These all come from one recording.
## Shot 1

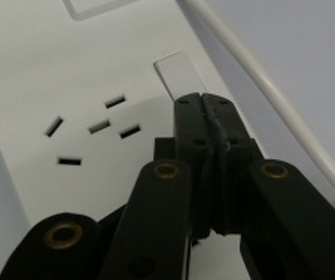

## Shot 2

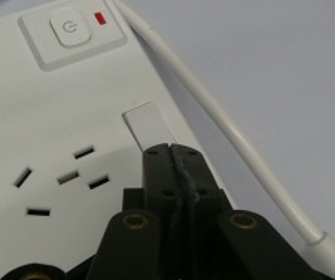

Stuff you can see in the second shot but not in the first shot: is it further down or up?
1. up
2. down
1

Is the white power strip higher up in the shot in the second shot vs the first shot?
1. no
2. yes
1

